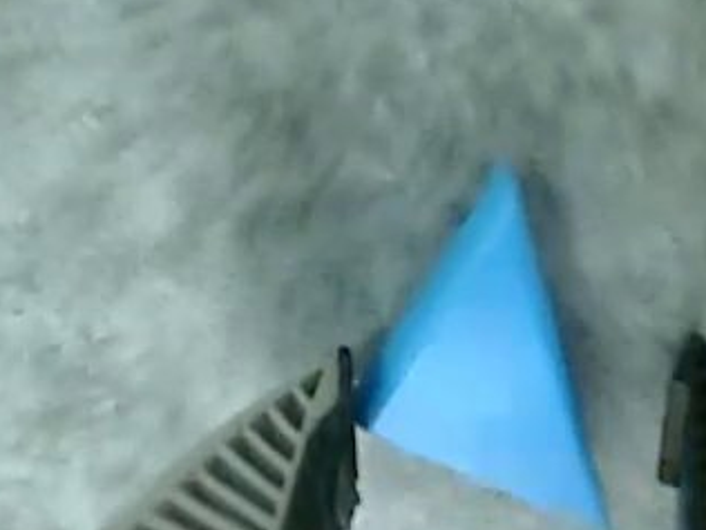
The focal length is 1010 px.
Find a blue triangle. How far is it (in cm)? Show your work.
Location: (468, 392)
Edges: (364, 400), (560, 347)
Span in pixels = √((560 − 364)² + (400 − 347)²) = 203 px
True span ≈ 2.4 cm
Depth = focal length × true span ÷ span in pixels = 1010 × 2.4 ÷ 203 = 11.9 cm
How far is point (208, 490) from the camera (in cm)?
9.8
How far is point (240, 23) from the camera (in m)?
0.10
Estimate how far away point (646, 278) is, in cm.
11.7
